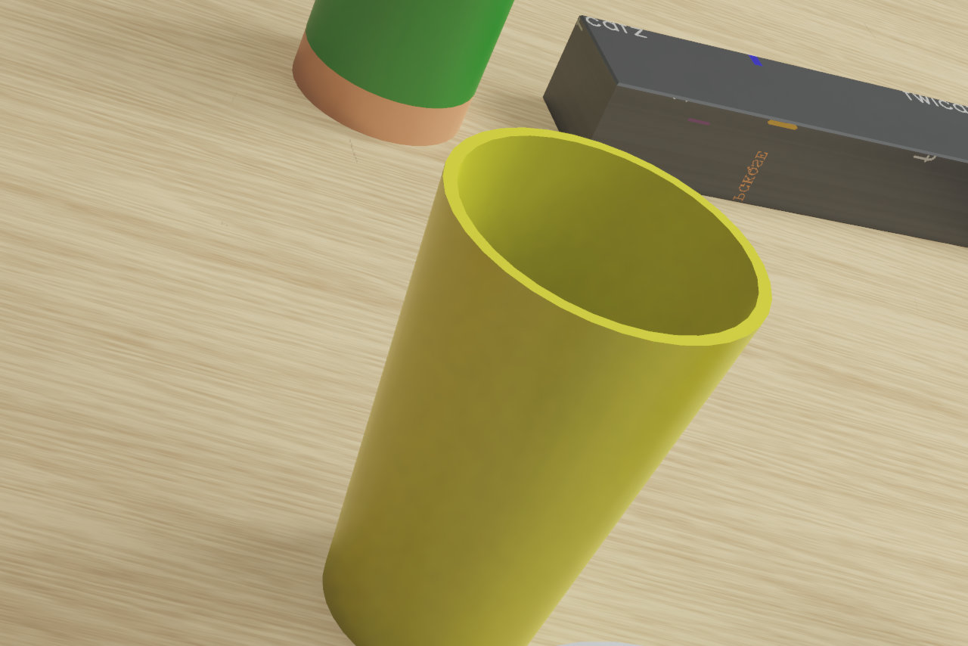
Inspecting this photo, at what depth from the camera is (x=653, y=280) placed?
40.6 centimetres

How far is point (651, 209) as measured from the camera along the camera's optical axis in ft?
1.320

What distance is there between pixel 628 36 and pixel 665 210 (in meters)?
0.256

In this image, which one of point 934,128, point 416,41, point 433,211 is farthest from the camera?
point 934,128

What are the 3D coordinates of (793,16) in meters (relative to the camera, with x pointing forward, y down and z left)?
(0.826, -0.138, -0.139)

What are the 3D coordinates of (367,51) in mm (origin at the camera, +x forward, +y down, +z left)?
(581, -86, 37)

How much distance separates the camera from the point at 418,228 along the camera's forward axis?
1.847ft

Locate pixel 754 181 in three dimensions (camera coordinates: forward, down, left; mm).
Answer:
(652, -50, -96)

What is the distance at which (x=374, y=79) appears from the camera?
1.920 ft

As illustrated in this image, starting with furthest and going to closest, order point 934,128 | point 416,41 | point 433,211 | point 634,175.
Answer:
point 934,128
point 416,41
point 634,175
point 433,211

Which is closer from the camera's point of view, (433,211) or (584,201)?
(433,211)

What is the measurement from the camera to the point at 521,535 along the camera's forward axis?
0.379 metres

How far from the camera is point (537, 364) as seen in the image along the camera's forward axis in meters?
0.350

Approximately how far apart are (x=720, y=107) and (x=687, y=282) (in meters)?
0.240

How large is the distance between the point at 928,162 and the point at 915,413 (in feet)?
0.396

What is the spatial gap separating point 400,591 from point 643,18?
416mm

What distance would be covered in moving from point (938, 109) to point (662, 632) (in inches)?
12.58

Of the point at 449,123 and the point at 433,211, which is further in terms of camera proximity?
the point at 449,123

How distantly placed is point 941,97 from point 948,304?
0.615ft

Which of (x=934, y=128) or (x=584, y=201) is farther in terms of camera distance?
(x=934, y=128)

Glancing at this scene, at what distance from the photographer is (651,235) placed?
0.404 meters

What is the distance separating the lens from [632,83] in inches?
24.22

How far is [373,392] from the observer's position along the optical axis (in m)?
0.488
